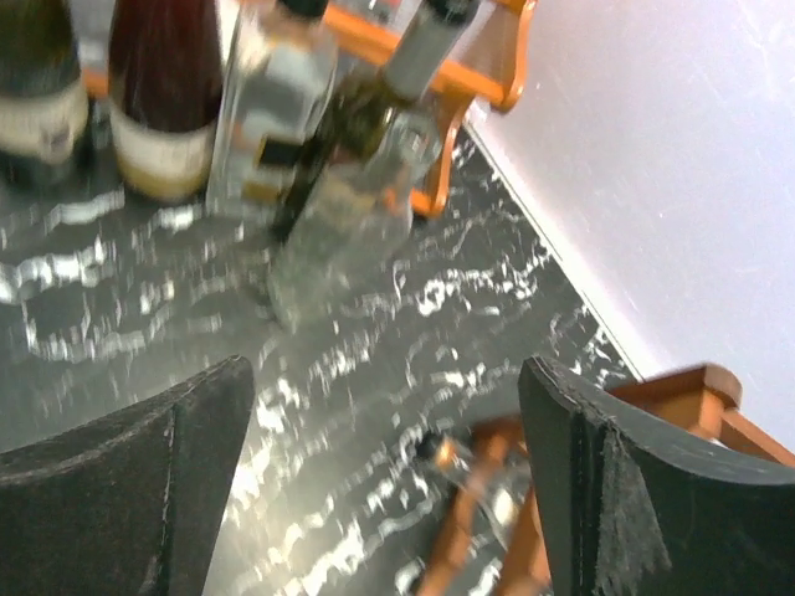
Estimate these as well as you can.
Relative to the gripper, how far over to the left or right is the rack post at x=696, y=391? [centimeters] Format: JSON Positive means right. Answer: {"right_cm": 17.1}
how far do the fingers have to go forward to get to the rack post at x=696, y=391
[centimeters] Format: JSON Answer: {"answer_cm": 7.6}
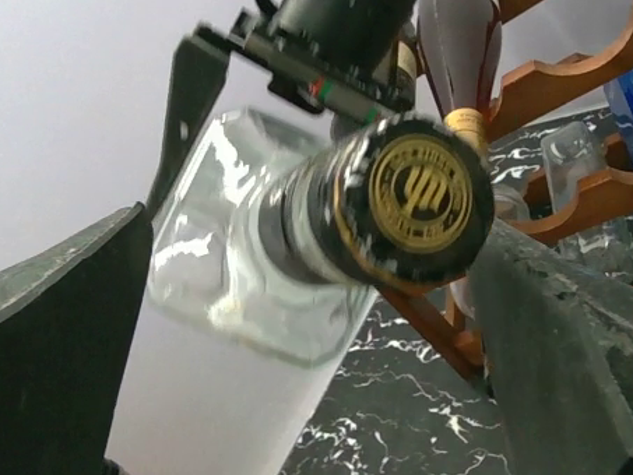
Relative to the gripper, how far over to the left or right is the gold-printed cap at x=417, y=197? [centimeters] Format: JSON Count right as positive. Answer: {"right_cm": 2.1}
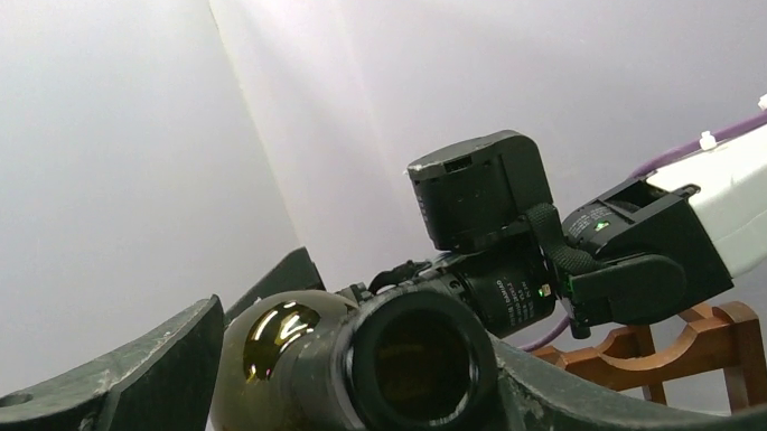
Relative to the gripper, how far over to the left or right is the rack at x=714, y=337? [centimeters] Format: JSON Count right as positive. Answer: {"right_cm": 28.9}
